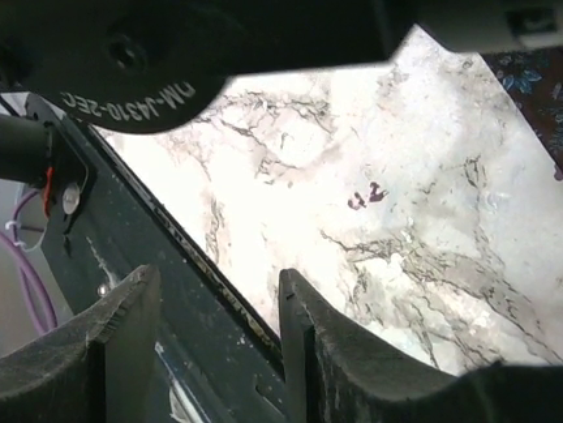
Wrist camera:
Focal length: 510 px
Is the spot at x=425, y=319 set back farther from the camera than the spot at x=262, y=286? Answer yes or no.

no

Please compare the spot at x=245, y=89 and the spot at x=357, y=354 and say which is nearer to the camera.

spot at x=357, y=354

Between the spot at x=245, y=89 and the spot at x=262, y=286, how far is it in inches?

4.8

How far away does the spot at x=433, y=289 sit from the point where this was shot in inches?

8.8

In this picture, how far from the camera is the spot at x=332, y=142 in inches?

10.5

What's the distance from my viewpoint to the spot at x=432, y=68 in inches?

9.2

